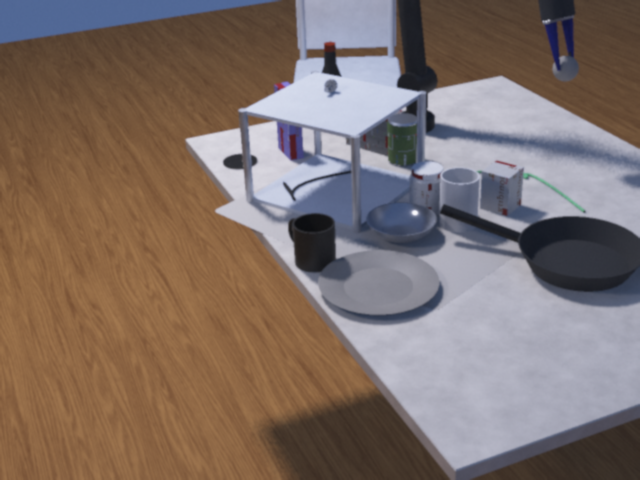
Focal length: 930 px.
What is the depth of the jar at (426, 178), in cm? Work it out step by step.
True size ≈ 9.5 cm
Edges: (423, 205), (428, 161)
Apparent size = √((428 − 423)² + (205 − 161)²) = 44 px
Distance = focal length × true size ÷ apparent size = 930 × 9.5 ÷ 44 = 200.8 cm
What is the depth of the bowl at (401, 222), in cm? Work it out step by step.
True size ≈ 14.1 cm
Edges: (367, 222), (435, 222)
Apparent size = 435 − 367 = 68 px
Distance = focal length × true size ÷ apparent size = 930 × 14.1 ÷ 68 = 192.8 cm
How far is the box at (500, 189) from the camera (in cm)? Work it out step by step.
True size ≈ 11.0 cm
Edges: (499, 213), (503, 162)
Apparent size = √((503 − 499)² + (213 − 162)²) = 51 px
Distance = focal length × true size ÷ apparent size = 930 × 11.0 ÷ 51 = 200.6 cm
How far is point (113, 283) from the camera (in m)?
3.379
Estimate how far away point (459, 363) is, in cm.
156.5
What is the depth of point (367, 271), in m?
1.824
